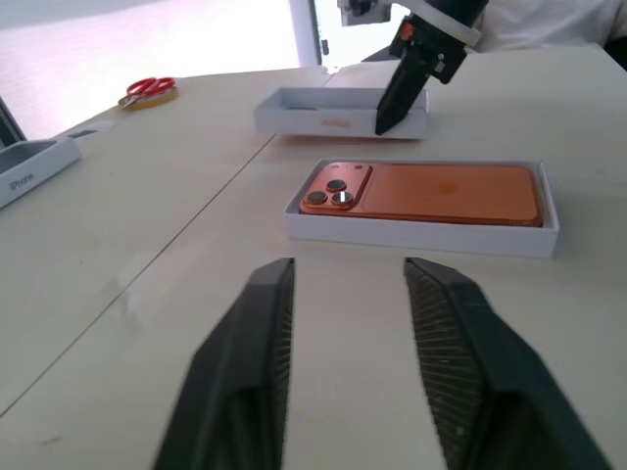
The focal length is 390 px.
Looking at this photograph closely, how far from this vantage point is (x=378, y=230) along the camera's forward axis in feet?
0.854

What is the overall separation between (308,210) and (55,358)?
0.185 meters

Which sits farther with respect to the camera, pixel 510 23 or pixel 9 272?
pixel 510 23

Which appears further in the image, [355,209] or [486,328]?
[355,209]

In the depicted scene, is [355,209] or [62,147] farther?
[62,147]

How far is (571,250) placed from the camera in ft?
0.760

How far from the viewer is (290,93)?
1.560 feet

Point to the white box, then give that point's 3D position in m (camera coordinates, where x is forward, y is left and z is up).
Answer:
(421,235), at (0.251, -0.069, 0.000)

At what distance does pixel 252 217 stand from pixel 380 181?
10.9cm

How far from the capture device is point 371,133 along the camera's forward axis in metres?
0.385

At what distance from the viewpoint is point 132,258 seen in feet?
0.993

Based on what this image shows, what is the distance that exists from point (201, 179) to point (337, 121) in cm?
15.3

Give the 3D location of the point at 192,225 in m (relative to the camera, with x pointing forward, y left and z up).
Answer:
(0.327, 0.104, 0.009)

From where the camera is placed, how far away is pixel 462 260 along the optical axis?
9.48 inches

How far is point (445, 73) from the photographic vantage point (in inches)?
12.75

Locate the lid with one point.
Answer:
(337, 111)

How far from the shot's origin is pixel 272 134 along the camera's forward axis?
0.432 meters

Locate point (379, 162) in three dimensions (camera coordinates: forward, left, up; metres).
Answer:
(0.317, -0.053, 0.061)

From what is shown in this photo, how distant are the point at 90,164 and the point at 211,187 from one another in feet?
0.752
